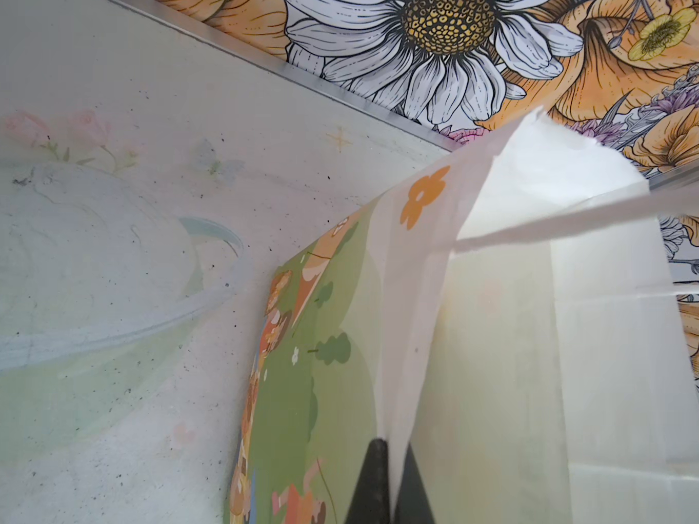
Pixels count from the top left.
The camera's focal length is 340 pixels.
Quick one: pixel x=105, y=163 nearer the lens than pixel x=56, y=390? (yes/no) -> No
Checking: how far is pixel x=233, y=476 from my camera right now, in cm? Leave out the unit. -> 28
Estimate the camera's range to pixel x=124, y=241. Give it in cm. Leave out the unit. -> 30
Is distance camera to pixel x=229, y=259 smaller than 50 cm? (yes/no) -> Yes
